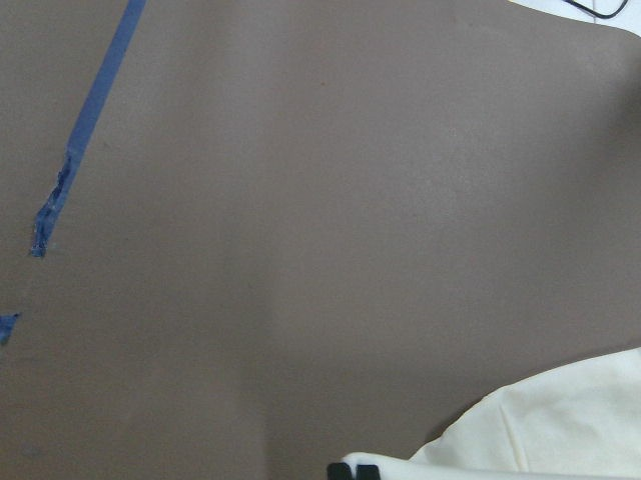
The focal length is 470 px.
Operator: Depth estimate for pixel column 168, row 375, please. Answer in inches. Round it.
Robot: 9 in
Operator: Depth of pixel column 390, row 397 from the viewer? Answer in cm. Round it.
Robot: 23 cm
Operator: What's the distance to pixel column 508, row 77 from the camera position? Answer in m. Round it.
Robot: 0.32 m
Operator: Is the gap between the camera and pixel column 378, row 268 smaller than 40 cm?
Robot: yes
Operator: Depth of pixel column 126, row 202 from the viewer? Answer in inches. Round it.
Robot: 10 in
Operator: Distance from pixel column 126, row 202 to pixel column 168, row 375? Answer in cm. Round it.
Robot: 9 cm
